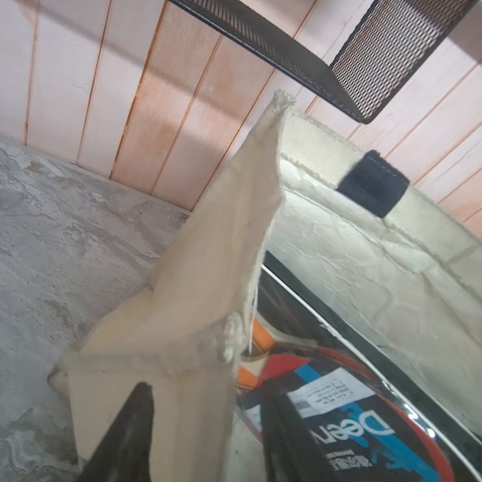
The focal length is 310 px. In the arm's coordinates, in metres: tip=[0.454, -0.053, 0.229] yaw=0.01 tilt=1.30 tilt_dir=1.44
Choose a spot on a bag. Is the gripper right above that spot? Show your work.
Bag: at (313, 200)
Where the gripper would land: below the image
Gap right in the image ≈ 0.059 m
Gap up in the image ≈ 0.096 m
Image right, in the arm's axes = (cos(yaw), sin(yaw)) = (cos(0.01), sin(0.01)) = (1.000, 0.010)
Image up, in the arm's axes = (-sin(yaw), cos(yaw)) = (-0.010, 1.000)
Move = gap right × image right + gap up × image up = 0.059 × (1.000, 0.010) + 0.096 × (-0.010, 1.000) = (0.058, 0.097) m
Target = tip + move = (0.454, -0.053) + (0.058, 0.097) = (0.512, 0.044) m
Distance to move = √(0.058² + 0.097²) = 0.113 m
Lined up (within 0.02 m)? 0.113 ≥ 0.02, so no
